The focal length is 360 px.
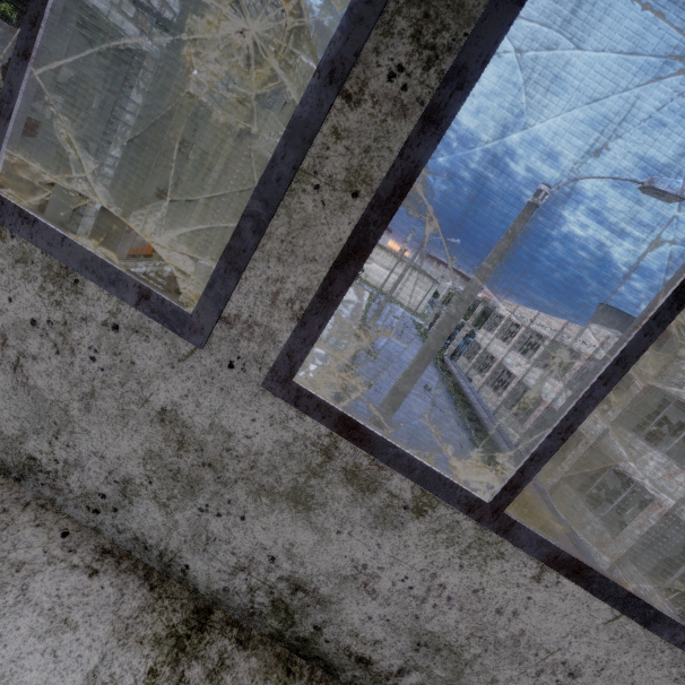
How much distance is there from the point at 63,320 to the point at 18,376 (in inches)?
10.6

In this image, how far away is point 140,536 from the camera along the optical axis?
49.4 inches

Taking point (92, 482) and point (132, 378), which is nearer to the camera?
point (132, 378)

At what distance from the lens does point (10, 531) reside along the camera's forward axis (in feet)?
3.73

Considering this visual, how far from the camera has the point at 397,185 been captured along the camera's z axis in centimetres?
92

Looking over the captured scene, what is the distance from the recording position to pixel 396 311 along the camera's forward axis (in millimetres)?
59782

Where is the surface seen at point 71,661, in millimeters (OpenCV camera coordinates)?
(-718, 845, 971)

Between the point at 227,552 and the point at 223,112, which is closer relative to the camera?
the point at 227,552

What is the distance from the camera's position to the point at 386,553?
1.16 meters

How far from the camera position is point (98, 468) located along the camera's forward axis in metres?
1.21

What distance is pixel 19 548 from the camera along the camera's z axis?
1113 mm

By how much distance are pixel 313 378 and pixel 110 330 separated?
1523 cm

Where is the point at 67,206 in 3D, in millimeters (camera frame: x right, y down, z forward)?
(-6966, -3455, 9034)

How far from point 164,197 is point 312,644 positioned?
33171 mm

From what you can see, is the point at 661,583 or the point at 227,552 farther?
the point at 661,583

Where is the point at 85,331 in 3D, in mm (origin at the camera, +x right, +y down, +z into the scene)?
(-789, -34, 1103)

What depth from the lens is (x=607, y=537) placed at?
45.3ft

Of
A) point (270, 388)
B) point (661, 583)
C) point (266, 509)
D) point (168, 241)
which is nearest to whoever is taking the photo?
point (270, 388)

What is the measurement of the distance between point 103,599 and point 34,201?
1481 centimetres

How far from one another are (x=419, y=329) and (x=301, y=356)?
52.7 m

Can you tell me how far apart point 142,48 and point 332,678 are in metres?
10.3

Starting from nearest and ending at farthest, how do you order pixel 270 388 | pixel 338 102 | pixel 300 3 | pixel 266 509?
pixel 338 102, pixel 270 388, pixel 266 509, pixel 300 3

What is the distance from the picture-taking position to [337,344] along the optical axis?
23098 mm
